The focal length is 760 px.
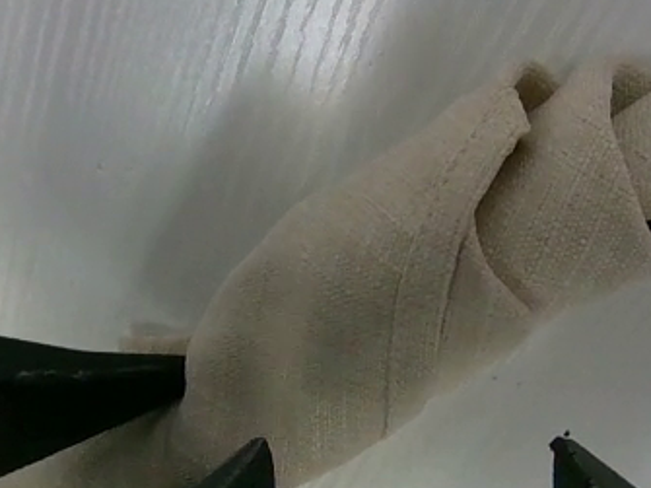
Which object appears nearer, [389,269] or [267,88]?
[389,269]

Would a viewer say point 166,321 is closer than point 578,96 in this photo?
No

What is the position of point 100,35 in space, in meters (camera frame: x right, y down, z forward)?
(-0.054, -0.050, 0.197)

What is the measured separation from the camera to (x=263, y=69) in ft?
0.60

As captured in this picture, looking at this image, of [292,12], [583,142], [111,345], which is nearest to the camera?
[583,142]

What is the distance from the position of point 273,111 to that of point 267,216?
1.05 inches

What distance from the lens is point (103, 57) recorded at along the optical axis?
0.20 metres

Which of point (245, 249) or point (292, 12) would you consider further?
point (245, 249)

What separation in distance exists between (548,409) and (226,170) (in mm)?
101

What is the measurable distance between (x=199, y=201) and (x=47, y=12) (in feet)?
0.19

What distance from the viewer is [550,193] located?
147 mm

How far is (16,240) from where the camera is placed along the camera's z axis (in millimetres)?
230

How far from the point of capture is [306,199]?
0.628 ft

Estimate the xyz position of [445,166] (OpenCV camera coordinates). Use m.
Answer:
(0.024, -0.015, 0.153)

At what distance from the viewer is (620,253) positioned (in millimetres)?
147

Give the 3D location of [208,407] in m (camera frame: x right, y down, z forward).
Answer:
(-0.028, 0.040, 0.187)

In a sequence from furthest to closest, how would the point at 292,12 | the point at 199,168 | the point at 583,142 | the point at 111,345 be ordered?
the point at 111,345, the point at 199,168, the point at 292,12, the point at 583,142

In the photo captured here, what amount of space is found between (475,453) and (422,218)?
3.08 inches

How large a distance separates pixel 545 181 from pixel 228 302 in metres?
0.08

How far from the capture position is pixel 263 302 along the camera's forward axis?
0.17 metres

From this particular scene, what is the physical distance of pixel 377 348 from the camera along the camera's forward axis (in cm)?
16.6

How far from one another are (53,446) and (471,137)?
11.6cm

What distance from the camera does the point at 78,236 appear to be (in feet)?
0.73
